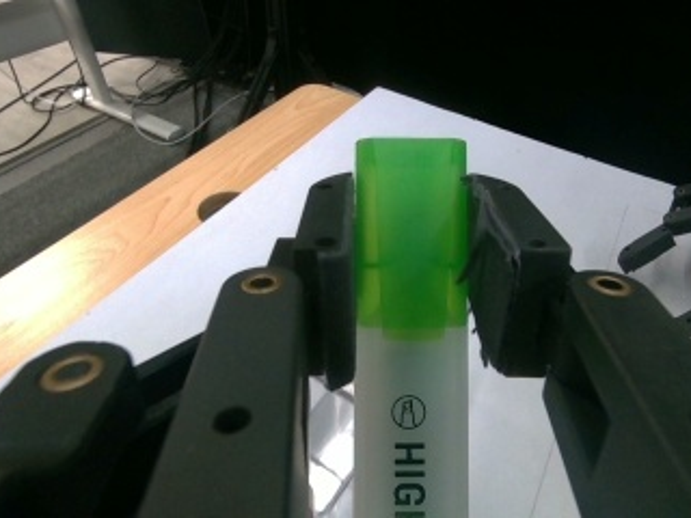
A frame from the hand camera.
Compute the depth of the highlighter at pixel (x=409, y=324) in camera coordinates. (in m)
0.097 m
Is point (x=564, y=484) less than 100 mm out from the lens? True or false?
false
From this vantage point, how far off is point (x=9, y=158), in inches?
58.5 in
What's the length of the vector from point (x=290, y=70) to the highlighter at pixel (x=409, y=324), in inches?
52.8 in
